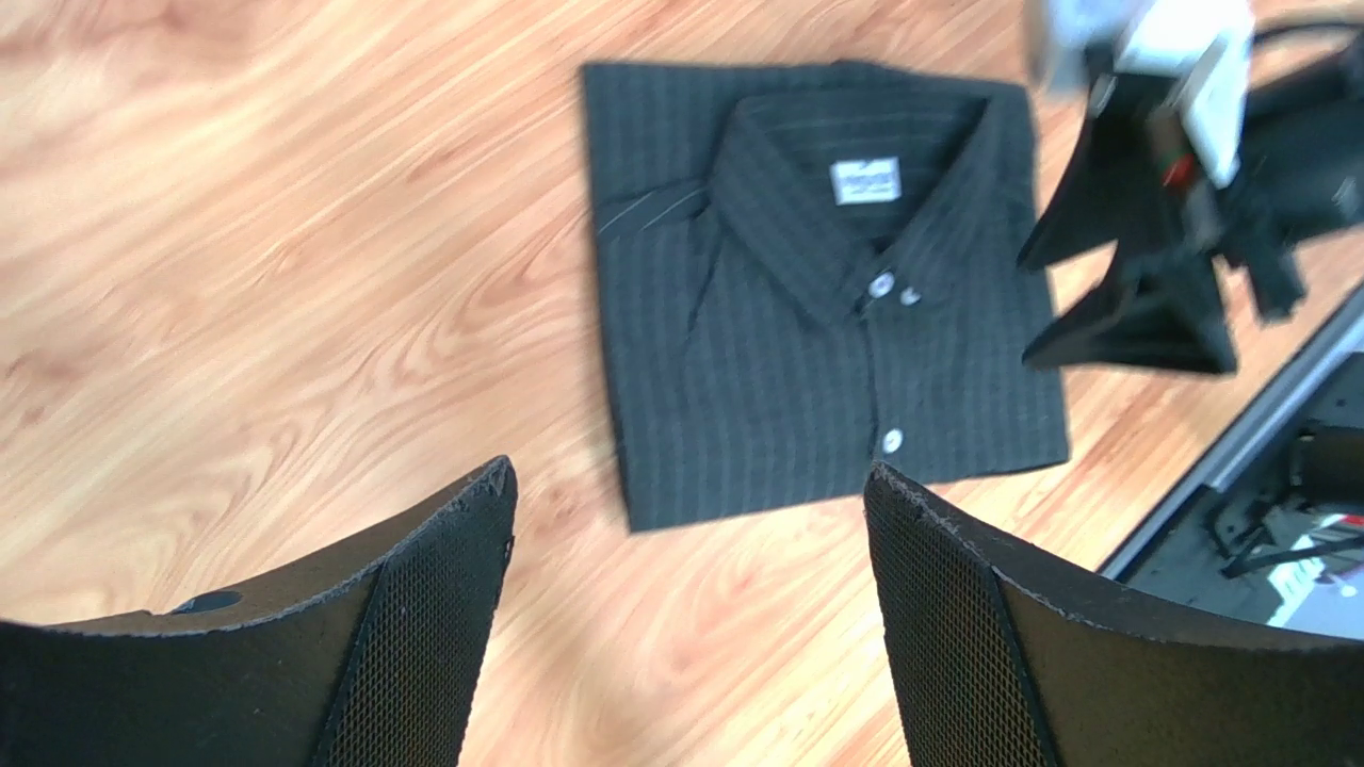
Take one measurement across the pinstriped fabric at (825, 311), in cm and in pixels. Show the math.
Real size ≈ 23.9 cm
Edges: (798, 66), (846, 493)
Size in pixels = √((846 − 798)² + (493 − 66)²) = 430 px
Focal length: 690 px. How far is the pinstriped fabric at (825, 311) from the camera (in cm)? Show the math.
Distance = focal length × real size ÷ size in pixels = 690 × 23.9 ÷ 430 = 38.4 cm
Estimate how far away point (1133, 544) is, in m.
0.47
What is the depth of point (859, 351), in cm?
38.3
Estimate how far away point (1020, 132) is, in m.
0.41
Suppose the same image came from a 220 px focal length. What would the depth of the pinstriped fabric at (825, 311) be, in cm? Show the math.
Distance = focal length × real size ÷ size in pixels = 220 × 23.9 ÷ 430 = 12.2 cm
